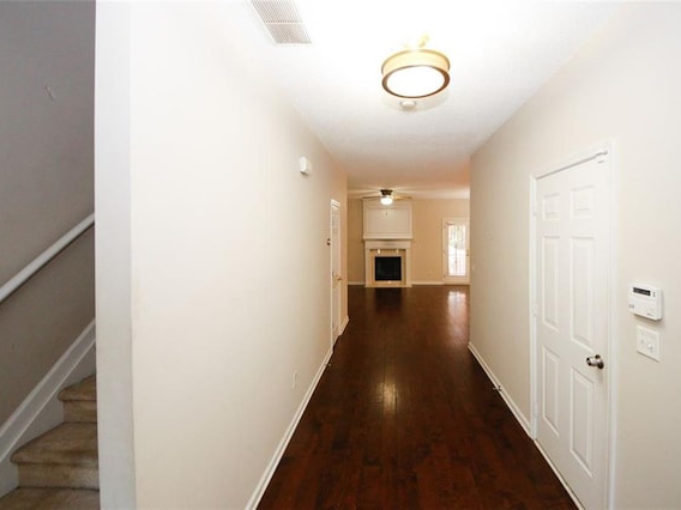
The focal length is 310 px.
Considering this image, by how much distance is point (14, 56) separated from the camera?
1686mm

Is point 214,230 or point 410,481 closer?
point 214,230

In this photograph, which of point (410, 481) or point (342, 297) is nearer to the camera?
point (410, 481)

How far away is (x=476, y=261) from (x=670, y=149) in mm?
2971

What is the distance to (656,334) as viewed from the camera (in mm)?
1275

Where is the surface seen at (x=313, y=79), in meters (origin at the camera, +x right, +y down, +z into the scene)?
(-0.18, -1.19, 2.10)

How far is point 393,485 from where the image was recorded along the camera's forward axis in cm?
197

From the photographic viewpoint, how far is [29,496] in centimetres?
154

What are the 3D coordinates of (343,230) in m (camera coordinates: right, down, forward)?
(0.05, -0.43, 5.46)

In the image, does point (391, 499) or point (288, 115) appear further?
point (288, 115)

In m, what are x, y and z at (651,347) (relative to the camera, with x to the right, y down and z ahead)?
(1.30, 0.39, 1.30)

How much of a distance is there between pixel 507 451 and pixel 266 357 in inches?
74.3

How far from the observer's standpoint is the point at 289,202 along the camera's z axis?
248cm

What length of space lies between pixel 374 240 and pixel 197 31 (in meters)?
8.60

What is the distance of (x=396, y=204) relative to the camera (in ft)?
31.5

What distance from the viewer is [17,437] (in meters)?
1.60

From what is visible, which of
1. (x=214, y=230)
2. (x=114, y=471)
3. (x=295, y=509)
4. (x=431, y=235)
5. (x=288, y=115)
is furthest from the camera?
(x=431, y=235)

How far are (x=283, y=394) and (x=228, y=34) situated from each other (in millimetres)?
2281

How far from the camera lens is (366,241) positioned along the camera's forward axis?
384 inches

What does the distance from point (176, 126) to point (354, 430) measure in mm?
2507

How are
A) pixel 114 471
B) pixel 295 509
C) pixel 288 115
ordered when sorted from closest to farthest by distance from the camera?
pixel 114 471 < pixel 295 509 < pixel 288 115

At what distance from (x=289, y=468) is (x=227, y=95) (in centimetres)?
234

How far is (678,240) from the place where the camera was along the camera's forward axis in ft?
3.84
